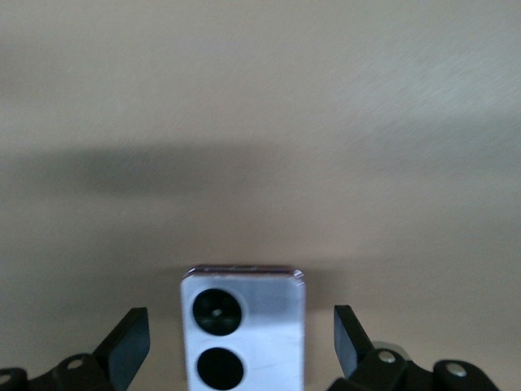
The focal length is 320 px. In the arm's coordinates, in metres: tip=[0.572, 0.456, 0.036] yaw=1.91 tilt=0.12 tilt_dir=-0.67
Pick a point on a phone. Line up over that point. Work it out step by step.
Phone: pixel (242, 330)
Spot straight below the gripper: (247, 291)
Error right in the image ≈ -0.004 m
Error up in the image ≈ -0.026 m
Image right, in the arm's axes = (cos(yaw), sin(yaw)) = (cos(1.91), sin(1.91)) = (-0.333, 0.943)
Image up, in the arm's axes = (-sin(yaw), cos(yaw)) = (-0.943, -0.333)
Move = error right × image right + error up × image up = -0.004 × (-0.333, 0.943) + (-0.026) × (-0.943, -0.333) = (0.026, 0.005) m
New position = tip + move = (0.572, 0.456) + (0.026, 0.005) = (0.598, 0.461) m
Distance to move = √(0.026² + 0.005²) = 0.026 m
Lined up already (within 0.02 m)? 0.026 ≥ 0.02, so no
